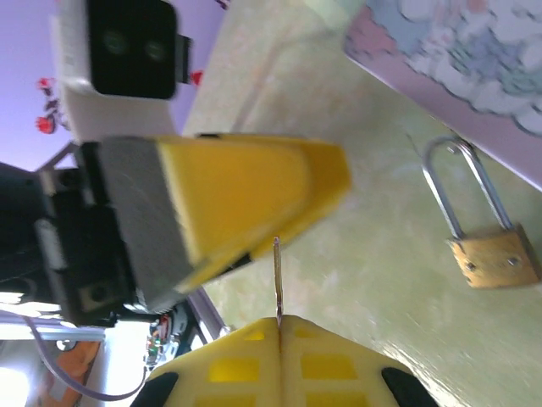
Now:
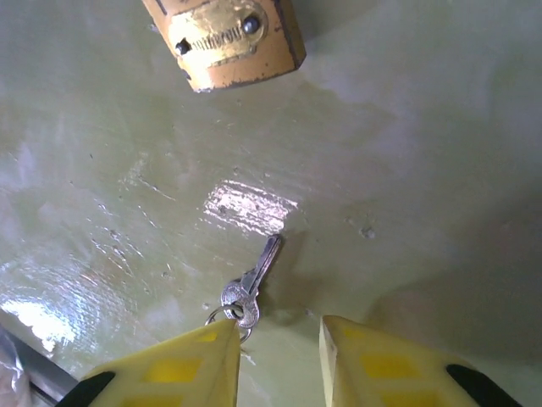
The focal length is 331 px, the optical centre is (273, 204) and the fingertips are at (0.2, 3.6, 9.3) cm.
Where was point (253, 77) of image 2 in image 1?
[512, 284]
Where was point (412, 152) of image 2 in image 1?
out of view
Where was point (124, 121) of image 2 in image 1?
[409, 281]
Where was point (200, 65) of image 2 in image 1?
[479, 276]
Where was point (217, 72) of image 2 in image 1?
[489, 280]
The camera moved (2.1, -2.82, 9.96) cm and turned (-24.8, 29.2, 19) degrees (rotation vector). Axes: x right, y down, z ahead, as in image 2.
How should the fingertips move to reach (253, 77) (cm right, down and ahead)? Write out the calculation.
Match in image 1: (512, 284)
Lens distortion: too large to triangulate
Depth ≈ 7.3 cm
Right of the camera = (x − centre x) × depth ÷ focal length = (253 − 273) × 7.3 ÷ 331 = -0.4 cm
Down from the camera = (y − centre y) × depth ÷ focal length = (77 − 204) × 7.3 ÷ 331 = -2.8 cm
Offset = (right, down, depth) − fingertips = (-0.4, -2.8, 7.3) − (0.2, 3.6, 9.3) = (-0.6, -6.4, -2.0) cm
Between the fingers? no
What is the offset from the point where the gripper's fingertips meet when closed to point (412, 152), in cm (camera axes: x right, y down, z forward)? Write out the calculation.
Match in image 1: out of view, so can't triangulate
Depth ≈ 7.4 cm
Right of the camera = (x − centre x) × depth ÷ focal length = (412 − 273) × 7.4 ÷ 331 = 3.1 cm
Down from the camera = (y − centre y) × depth ÷ focal length = (152 − 204) × 7.4 ÷ 331 = -1.2 cm
Offset = (right, down, depth) − fingertips = (3.1, -1.2, 7.4) − (0.2, 3.6, 9.3) = (2.9, -4.8, -1.9) cm
Between the fingers? no
